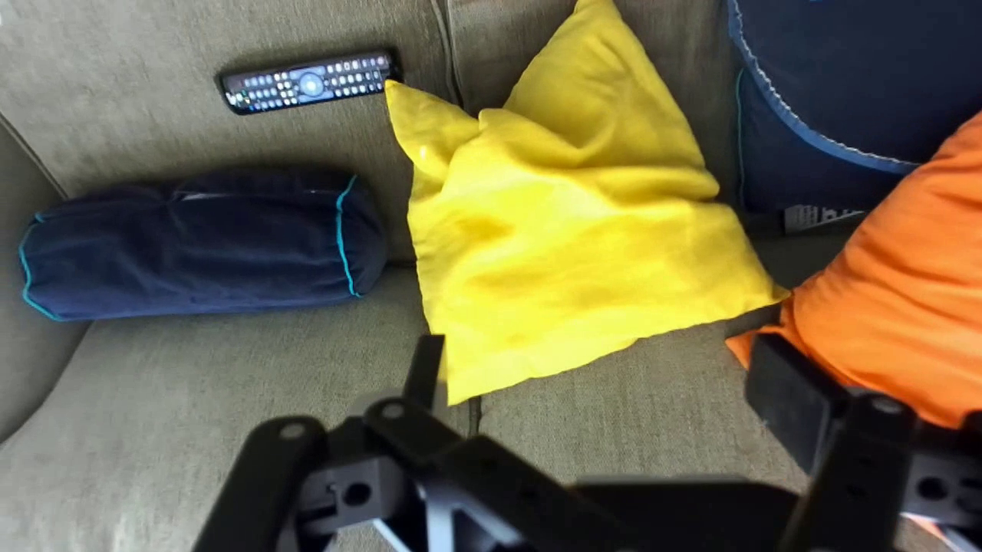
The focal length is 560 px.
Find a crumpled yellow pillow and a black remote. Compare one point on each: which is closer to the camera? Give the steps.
Crumpled yellow pillow: at (568, 230), depth ≈ 56.6 cm
Black remote: at (307, 82), depth ≈ 65.9 cm
Comparison: 56.6 < 65.9
Answer: crumpled yellow pillow
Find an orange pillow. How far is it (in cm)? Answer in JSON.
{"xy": [905, 292], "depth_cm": 49.8}
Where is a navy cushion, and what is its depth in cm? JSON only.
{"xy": [859, 84], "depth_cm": 50.4}
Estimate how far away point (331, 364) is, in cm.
70.2
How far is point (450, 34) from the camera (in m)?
0.650
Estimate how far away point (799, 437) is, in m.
0.134
